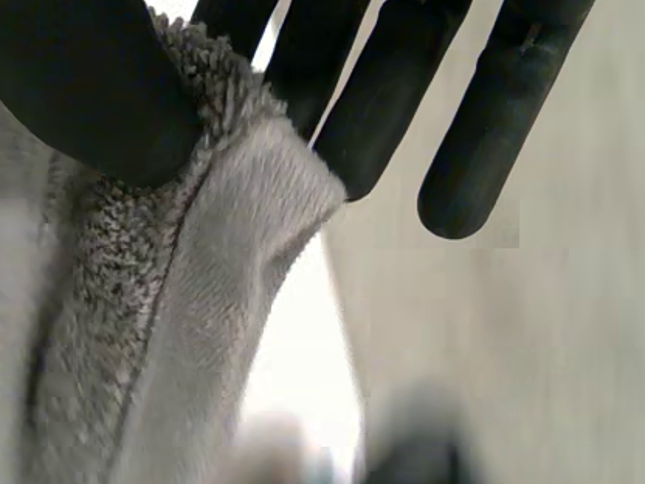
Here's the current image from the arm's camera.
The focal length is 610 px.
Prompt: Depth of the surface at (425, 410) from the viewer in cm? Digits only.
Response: 63.5

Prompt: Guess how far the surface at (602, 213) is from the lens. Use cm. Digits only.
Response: 57.1

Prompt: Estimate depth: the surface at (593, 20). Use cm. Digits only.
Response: 56.0

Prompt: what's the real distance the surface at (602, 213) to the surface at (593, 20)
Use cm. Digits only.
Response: 17.2

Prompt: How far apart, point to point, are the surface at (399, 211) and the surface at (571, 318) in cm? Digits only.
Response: 18.7

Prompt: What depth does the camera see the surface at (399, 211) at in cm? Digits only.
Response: 62.8

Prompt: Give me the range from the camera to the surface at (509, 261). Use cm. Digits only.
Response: 60.0

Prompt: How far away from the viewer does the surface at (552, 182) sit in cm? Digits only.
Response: 58.2

